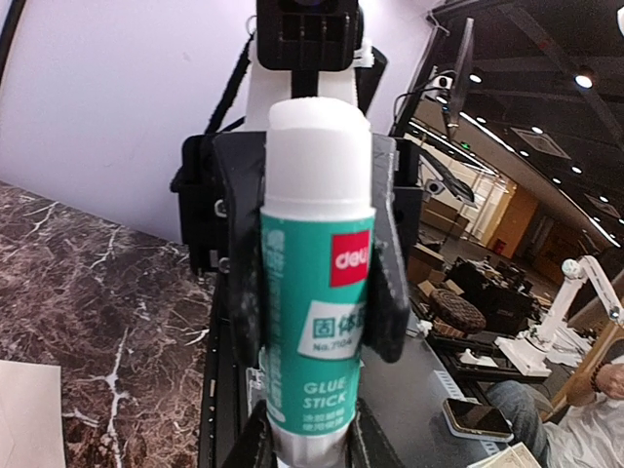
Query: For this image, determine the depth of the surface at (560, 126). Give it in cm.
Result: 340.4
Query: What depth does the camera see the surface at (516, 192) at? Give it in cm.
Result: 438.0
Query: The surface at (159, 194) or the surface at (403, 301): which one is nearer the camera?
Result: surface at (403, 301)
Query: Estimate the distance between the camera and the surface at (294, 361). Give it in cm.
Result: 6.7
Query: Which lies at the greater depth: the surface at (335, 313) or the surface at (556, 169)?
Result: surface at (556, 169)
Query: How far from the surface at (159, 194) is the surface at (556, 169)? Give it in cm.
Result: 568.4
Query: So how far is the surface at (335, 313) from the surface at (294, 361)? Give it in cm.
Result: 1.4
